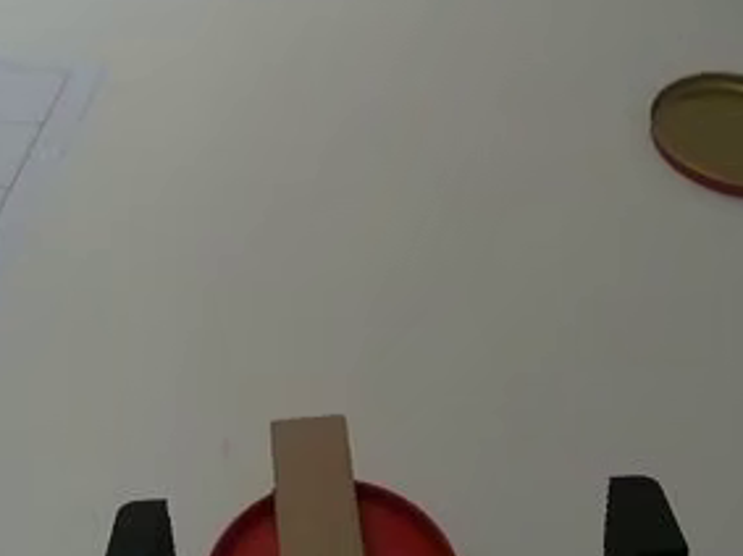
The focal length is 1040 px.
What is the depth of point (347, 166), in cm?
35.9
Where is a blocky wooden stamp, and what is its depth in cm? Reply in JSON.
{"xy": [316, 531], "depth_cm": 22.7}
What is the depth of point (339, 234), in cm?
33.9
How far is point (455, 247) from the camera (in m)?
0.336
